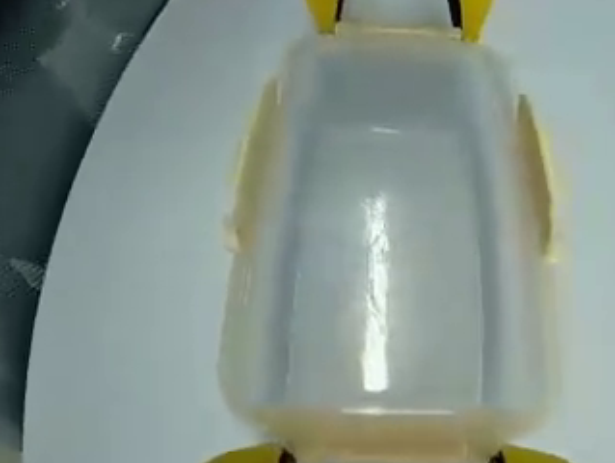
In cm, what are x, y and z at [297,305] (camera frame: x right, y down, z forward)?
(-0.5, 3.4, 18.3)

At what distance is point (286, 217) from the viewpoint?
205 millimetres

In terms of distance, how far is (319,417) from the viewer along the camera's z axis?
0.156 metres

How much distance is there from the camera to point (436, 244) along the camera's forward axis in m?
0.185

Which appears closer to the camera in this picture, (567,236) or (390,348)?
(390,348)

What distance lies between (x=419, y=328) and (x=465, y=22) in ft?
0.492

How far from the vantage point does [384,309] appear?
175mm

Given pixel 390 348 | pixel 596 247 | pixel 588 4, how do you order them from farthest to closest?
1. pixel 588 4
2. pixel 596 247
3. pixel 390 348

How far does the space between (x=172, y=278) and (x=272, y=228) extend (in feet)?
0.215

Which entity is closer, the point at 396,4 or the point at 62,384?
the point at 62,384

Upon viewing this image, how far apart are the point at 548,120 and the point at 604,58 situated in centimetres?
11.6

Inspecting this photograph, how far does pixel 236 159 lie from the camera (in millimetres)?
245

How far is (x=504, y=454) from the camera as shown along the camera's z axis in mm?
88

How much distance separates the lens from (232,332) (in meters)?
0.196

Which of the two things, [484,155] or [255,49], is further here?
[255,49]

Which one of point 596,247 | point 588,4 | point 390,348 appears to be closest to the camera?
point 390,348

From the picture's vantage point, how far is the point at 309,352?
0.564ft

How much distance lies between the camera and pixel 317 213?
0.203 metres

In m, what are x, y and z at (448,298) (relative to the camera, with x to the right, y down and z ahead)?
(0.062, 0.030, 0.172)

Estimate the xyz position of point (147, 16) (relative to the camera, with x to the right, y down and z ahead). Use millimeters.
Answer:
(-174, -217, 354)

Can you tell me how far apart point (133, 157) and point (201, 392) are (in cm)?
16.3

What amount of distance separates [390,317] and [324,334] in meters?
0.030

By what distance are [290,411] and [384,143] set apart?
0.484 ft
